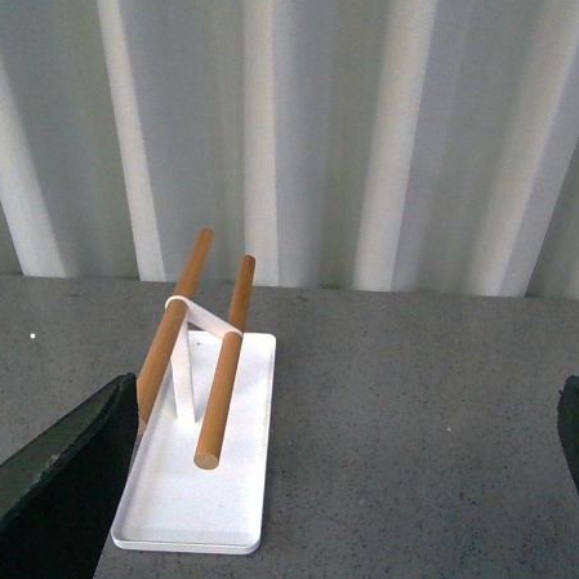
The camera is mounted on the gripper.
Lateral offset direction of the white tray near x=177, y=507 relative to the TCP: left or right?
left
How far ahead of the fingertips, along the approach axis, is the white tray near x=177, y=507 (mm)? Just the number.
181
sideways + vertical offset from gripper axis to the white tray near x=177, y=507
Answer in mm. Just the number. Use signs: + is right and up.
[-100, -275]
